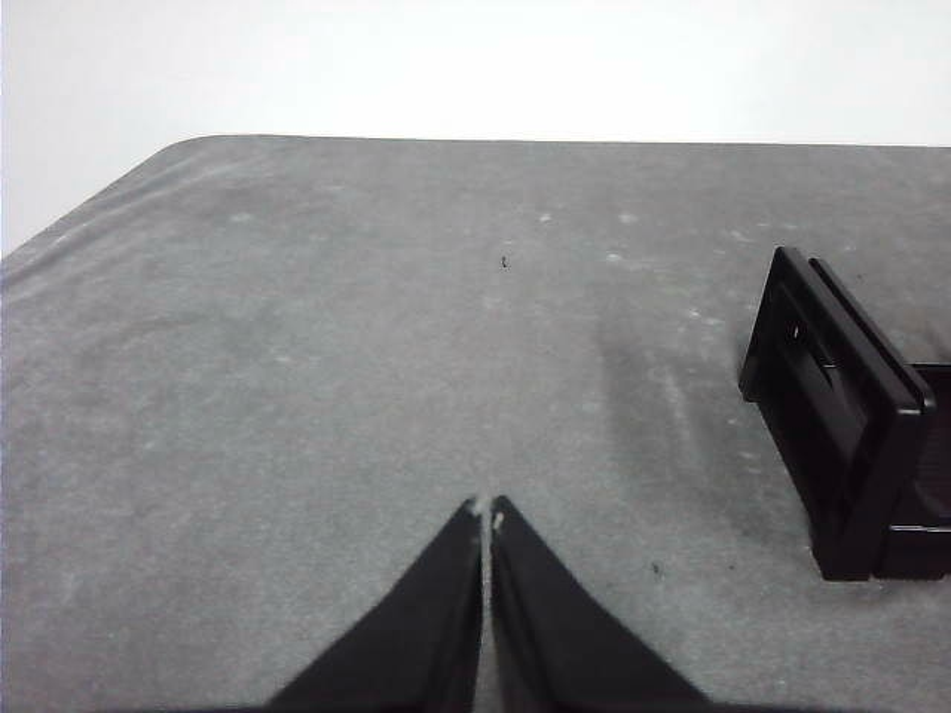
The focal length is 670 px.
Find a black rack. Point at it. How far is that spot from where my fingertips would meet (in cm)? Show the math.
Where the fingertips would meet: pixel (492, 519), depth ≈ 12.3 cm
Black rack: pixel (856, 419), depth ≈ 24.2 cm
Ahead = object depth - fingertip depth = 24.2 - 12.3 = 11.9 cm
Right of the fingertips ≈ 13.1 cm
Down from the fingertips ≈ -0.7 cm
Total distance = √(ahead² + right² + down²) = √(11.9² + 13.1² + (-0.7)²) = 17.7 cm
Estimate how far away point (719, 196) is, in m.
0.569
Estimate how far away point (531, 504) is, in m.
0.281
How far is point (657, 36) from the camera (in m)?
0.627
